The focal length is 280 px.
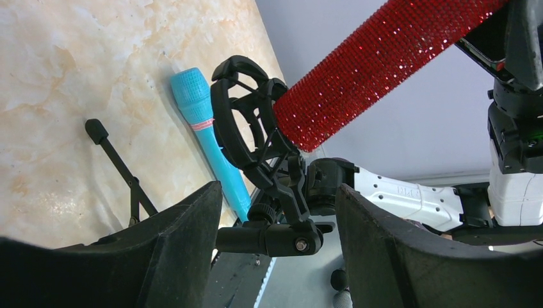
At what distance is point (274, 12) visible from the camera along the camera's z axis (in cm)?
63.5

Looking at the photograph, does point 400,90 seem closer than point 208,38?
No

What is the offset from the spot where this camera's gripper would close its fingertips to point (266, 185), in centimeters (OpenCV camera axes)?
(-0.6, -0.1, 1.1)

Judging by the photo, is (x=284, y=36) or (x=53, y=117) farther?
(x=284, y=36)

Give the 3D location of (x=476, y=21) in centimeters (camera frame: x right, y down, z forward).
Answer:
(9.3, -6.2, 12.7)

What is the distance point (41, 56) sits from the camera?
225 mm

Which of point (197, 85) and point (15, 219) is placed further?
point (197, 85)

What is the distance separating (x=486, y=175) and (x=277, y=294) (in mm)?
608

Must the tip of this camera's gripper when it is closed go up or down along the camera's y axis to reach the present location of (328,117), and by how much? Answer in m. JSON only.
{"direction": "up", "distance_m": 0.040}

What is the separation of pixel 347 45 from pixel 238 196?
0.289m

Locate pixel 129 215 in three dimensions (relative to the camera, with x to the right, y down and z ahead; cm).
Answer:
(-14.7, 6.2, 27.4)

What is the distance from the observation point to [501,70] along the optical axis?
0.562ft

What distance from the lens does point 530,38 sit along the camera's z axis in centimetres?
12.9

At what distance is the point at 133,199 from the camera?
0.888ft

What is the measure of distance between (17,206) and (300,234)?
0.206 metres

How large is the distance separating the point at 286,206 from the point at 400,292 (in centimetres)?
10.4

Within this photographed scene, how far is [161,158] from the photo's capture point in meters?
0.317

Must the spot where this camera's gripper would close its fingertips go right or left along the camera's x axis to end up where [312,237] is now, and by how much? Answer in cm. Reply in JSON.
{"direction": "right", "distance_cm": 2.4}

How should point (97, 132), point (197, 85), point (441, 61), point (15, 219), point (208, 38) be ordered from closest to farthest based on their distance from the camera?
point (15, 219) < point (97, 132) < point (197, 85) < point (208, 38) < point (441, 61)

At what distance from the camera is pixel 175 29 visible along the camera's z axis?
0.362 metres

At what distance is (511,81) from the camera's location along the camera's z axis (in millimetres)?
212

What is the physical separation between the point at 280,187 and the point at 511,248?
50.1cm

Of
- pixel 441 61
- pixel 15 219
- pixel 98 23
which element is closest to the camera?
pixel 15 219

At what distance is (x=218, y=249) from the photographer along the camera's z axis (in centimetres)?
20.9

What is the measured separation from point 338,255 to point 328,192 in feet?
1.493

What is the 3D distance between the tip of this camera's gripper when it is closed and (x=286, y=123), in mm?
39

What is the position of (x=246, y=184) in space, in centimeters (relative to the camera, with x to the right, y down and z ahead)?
(-4.8, 5.0, 45.8)
